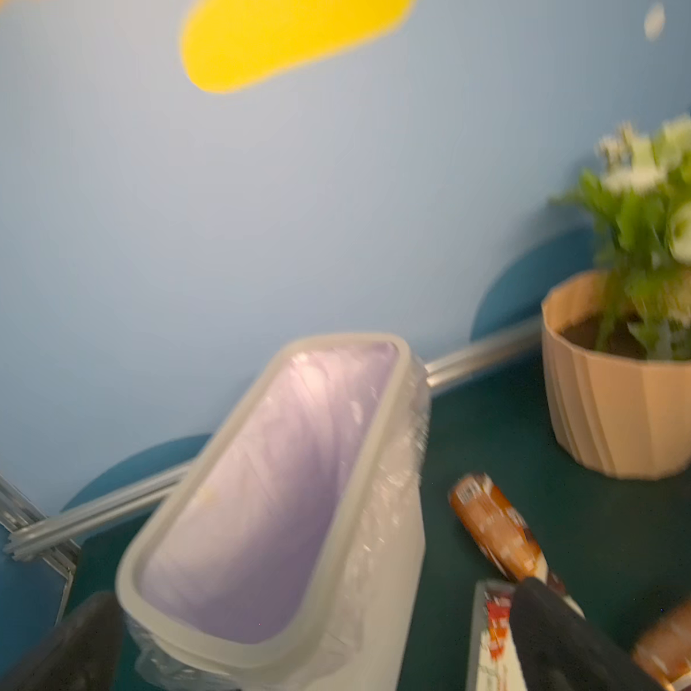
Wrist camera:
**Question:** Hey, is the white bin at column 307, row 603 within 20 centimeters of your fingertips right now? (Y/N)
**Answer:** Y

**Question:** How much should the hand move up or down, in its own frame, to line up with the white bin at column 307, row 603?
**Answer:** down by 9.9 centimeters

